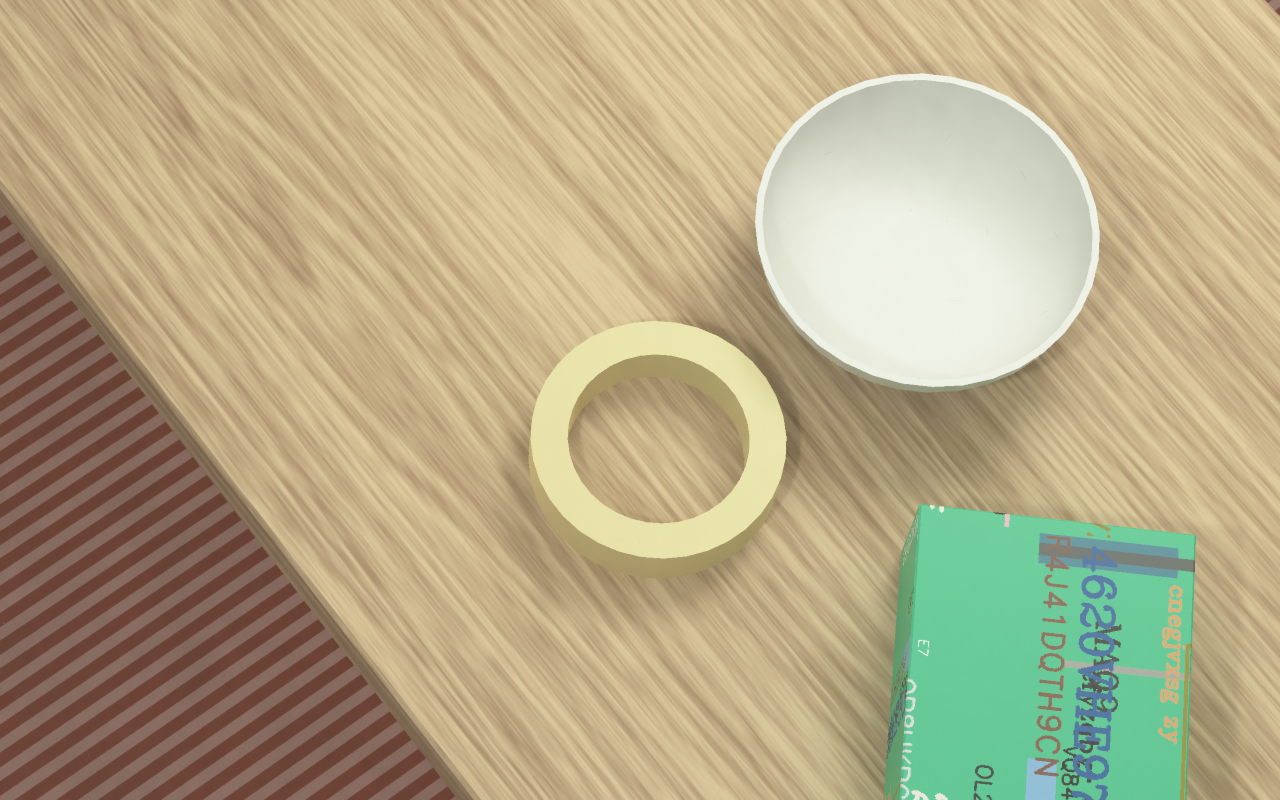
- How much farther from the viewer is the point at (429, 796) than the point at (435, 427)?
- My estimate is 0.56 m.
- depth of the bowl seen at (926, 232)
- Depth: 1.58 m.
- Measure the bowl seen at (926, 232) to the point at (573, 519), straight line.
- roughly 0.21 m
- Tell me which of the point at (219, 646) and the point at (1071, 613) is more distant from the lens.
- The point at (219, 646) is deeper.
